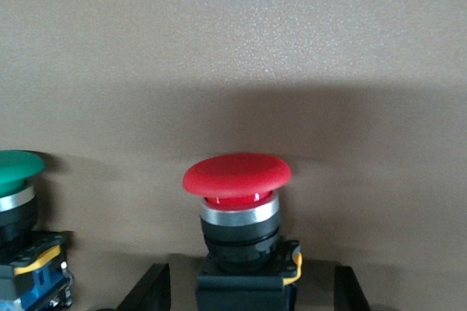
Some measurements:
Which side of the red button @ (237, 178) is the midpoint between the green button @ (6, 168) and the red button @ (237, 178), left or right?
Answer: left
If the green button @ (6, 168) got shoved toward the red button @ (237, 178), would it move to the right from the camera's view?
Answer: yes
